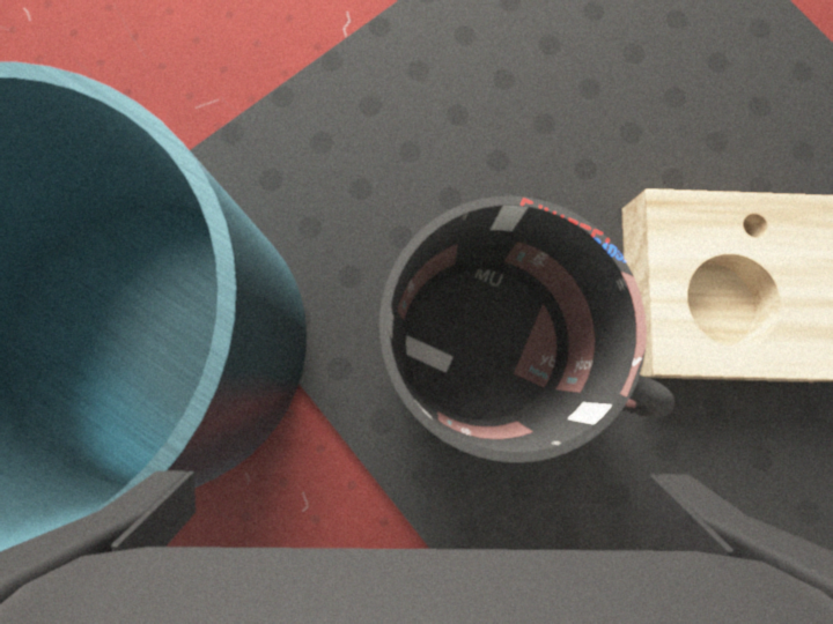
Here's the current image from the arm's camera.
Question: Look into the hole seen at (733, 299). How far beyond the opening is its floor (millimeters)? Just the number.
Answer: 19

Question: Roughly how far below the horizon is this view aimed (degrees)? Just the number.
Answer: 81

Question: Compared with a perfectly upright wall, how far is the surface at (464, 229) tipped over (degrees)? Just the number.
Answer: 1

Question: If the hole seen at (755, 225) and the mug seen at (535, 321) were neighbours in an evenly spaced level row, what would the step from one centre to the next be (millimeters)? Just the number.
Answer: 138

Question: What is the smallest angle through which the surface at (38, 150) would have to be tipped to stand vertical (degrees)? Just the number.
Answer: 0

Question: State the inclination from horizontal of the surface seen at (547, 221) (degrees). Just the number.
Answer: 90

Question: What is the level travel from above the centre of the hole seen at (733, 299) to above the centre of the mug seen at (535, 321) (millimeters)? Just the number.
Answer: 115

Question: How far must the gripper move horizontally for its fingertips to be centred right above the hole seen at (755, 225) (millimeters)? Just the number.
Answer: 189

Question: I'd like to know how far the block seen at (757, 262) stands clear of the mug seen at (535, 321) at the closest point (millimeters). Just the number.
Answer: 14

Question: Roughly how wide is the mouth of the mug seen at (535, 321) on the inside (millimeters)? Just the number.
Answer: 85

